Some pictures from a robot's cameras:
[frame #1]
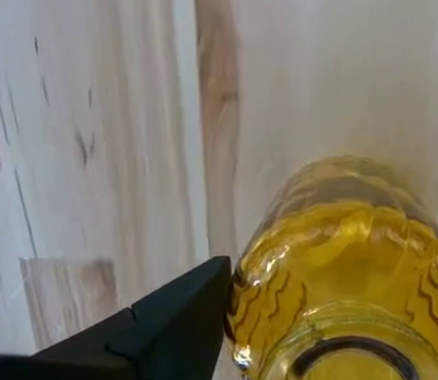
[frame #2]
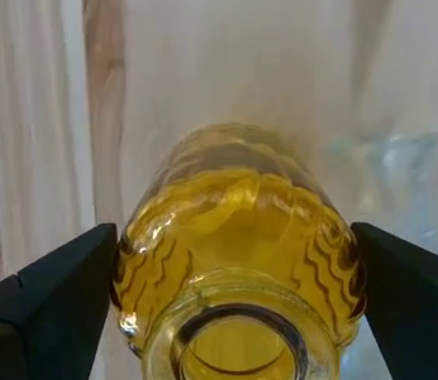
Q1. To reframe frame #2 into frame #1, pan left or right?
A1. Left

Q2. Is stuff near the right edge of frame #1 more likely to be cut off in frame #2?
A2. No

